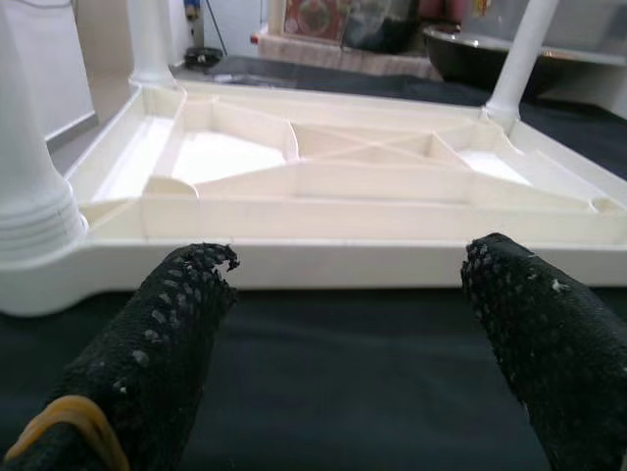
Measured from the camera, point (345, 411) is 0.161 m away.
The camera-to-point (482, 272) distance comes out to 0.092 m.
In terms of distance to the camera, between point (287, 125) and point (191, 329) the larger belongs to point (287, 125).
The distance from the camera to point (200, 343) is 0.077 m.
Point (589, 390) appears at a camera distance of 0.061 m.
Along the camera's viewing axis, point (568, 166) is 0.368 m out.
